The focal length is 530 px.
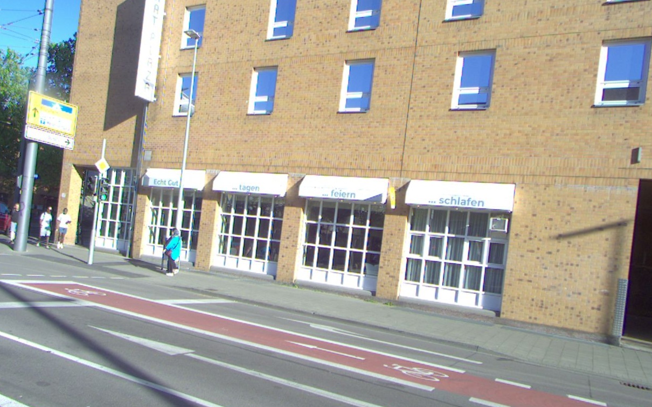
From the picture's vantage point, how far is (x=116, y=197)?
27.4 meters

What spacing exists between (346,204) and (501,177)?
17.2ft

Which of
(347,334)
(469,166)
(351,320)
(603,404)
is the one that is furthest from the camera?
(469,166)

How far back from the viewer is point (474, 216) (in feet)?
56.0

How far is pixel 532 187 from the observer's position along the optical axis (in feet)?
52.8

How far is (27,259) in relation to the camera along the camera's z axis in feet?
59.2

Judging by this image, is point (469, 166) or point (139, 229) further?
point (139, 229)

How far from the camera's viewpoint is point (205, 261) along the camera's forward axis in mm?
20827

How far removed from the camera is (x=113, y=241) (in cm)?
2366

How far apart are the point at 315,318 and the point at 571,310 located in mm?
7273

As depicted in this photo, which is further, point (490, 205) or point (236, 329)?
point (490, 205)

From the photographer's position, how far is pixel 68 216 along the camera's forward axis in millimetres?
23130

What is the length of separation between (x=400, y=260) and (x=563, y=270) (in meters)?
4.66

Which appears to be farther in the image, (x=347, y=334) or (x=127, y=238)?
(x=127, y=238)

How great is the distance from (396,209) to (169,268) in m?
7.94

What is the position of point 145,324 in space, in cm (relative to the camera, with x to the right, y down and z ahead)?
(-305, 197, 861)

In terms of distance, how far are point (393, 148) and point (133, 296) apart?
975 cm

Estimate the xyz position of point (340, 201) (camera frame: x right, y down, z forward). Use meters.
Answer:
(0.46, -0.05, 18.83)

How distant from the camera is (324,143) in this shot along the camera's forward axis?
1914 centimetres

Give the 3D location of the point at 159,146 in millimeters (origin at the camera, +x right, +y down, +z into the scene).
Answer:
(-7221, -2379, 22628)

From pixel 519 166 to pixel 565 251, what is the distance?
267 centimetres

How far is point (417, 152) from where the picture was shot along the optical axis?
17666mm

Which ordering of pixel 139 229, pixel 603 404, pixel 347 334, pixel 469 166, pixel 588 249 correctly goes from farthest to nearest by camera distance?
pixel 139 229
pixel 469 166
pixel 588 249
pixel 347 334
pixel 603 404
